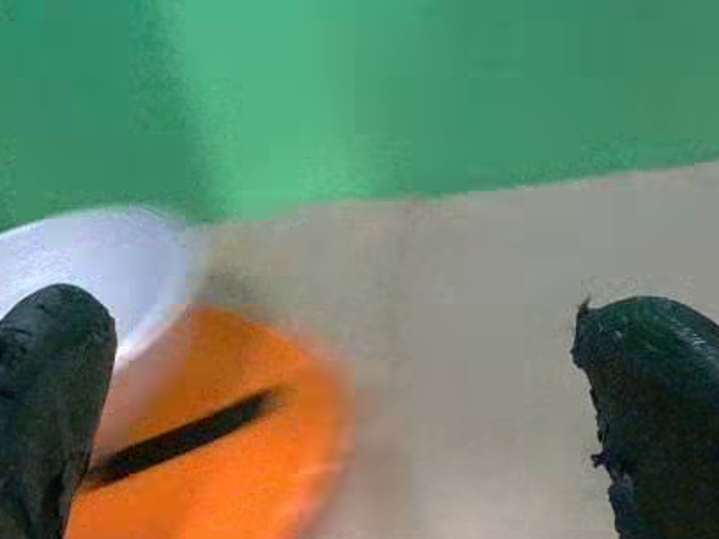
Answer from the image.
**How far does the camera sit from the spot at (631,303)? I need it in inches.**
roughly 3.7 inches

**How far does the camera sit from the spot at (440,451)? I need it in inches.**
roughly 10.7 inches

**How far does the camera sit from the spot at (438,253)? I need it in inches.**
roughly 15.0 inches

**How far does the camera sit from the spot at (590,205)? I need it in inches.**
roughly 15.5 inches

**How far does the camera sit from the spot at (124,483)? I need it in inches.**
roughly 10.6 inches

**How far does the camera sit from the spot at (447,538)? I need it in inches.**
roughly 9.5 inches

